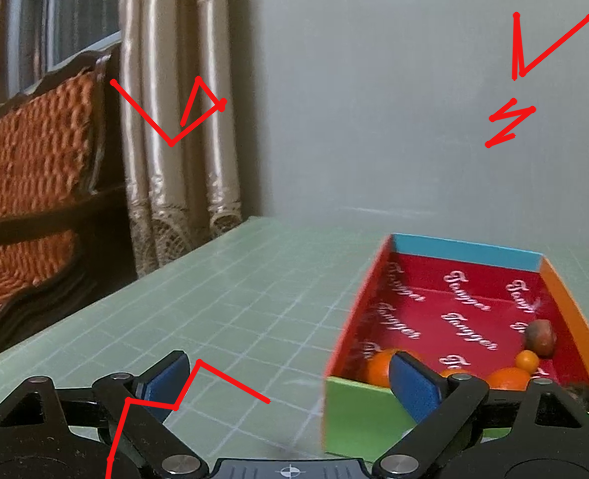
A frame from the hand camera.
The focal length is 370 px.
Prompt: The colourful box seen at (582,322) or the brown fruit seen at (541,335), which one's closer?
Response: colourful box

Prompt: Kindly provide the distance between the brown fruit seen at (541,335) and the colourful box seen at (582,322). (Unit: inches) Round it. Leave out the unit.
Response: 2

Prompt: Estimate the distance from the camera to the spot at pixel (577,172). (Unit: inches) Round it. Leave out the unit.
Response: 18

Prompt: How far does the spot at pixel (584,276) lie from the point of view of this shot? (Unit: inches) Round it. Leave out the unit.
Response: 15

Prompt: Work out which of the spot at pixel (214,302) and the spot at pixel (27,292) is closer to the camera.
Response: spot at pixel (214,302)

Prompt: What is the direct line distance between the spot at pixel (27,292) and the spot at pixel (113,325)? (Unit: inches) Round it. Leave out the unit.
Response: 17

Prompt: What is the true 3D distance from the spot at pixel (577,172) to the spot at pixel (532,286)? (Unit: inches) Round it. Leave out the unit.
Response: 11

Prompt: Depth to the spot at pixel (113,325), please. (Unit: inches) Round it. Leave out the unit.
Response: 12

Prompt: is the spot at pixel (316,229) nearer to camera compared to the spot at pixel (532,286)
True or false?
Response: False

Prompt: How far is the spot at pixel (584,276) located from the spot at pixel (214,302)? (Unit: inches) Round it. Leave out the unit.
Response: 19

